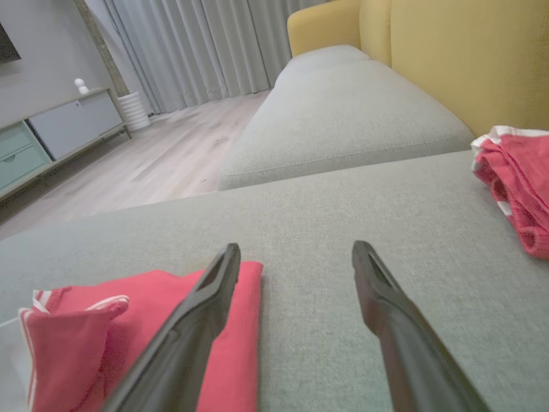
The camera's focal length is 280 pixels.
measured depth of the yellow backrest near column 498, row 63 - 473 mm.
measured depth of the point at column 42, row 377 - 149 mm.
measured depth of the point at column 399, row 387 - 60 mm.
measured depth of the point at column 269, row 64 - 3446 mm.
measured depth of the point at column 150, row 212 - 449 mm.
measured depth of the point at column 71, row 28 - 2814 mm.
